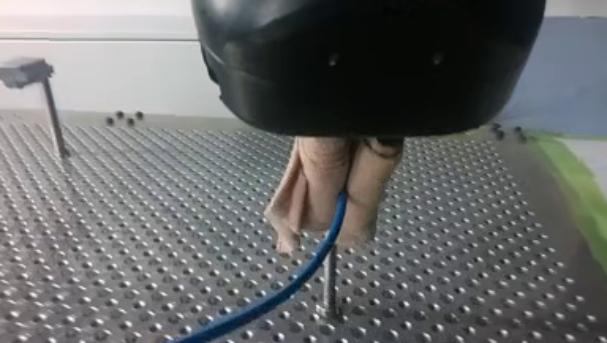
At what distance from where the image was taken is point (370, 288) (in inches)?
13.46

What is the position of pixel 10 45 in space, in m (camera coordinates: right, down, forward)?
(-0.689, -0.297, 1.153)

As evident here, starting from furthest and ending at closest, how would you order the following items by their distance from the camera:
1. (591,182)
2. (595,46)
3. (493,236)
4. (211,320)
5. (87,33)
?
(87,33)
(595,46)
(591,182)
(493,236)
(211,320)

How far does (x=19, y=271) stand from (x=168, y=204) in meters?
0.134

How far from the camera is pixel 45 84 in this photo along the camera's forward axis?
53.6 cm

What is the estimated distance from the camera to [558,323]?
30.8 centimetres

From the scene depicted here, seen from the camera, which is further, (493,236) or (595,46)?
(595,46)

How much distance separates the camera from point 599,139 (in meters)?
0.617

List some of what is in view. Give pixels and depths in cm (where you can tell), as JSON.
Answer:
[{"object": "thin upright post", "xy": [331, 280], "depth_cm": 30.8}, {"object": "thin blue cable", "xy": [335, 226]}]

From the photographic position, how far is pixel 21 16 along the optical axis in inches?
53.26

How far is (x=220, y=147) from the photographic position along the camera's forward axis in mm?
593

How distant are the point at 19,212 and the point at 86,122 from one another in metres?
0.261

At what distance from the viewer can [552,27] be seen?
100.0cm

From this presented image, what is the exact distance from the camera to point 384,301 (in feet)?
1.078

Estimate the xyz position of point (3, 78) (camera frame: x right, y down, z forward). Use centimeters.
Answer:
(-30.3, -9.4, 49.7)

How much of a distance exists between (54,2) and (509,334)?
1456 mm

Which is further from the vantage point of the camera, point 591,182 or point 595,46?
point 595,46
